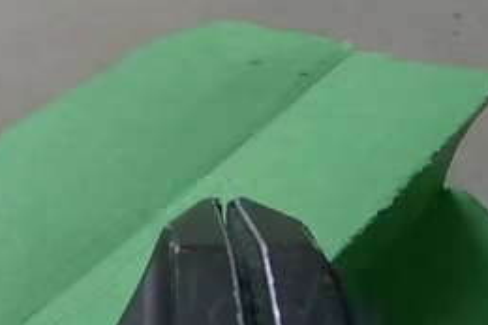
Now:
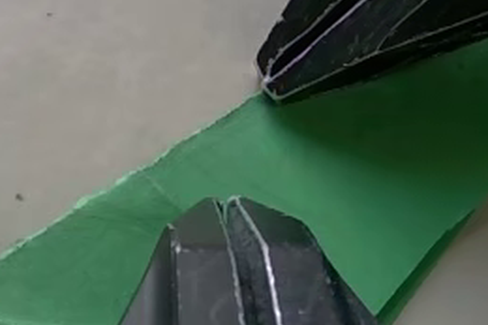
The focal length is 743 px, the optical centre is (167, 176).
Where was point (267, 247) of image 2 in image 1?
on the gripper
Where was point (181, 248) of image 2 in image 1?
on the gripper
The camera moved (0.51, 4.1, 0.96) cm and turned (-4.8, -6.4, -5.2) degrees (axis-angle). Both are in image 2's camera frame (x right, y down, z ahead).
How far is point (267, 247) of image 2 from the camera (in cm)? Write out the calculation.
Match in image 1: it moves with the camera, so can't triangulate
Estimated depth ≈ 7.8 cm
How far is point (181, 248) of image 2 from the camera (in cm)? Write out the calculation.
Match in image 1: it moves with the camera, so can't triangulate
Estimated depth ≈ 8.1 cm
